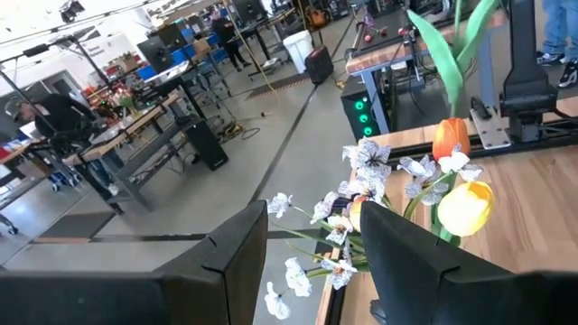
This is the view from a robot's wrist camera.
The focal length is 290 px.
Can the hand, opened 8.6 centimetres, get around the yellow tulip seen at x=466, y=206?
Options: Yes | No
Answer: Yes
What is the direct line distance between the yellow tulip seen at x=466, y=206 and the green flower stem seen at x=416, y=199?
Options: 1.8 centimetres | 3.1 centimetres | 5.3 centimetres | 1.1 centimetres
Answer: 5.3 centimetres
